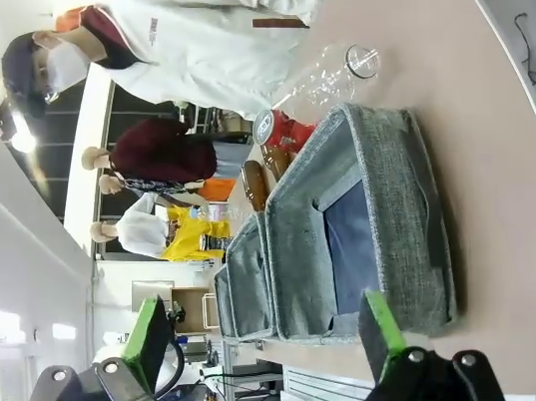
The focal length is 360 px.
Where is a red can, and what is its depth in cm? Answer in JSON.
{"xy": [275, 129], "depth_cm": 47.1}
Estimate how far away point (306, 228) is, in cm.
56.6
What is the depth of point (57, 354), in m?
3.675
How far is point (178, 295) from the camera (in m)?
2.800
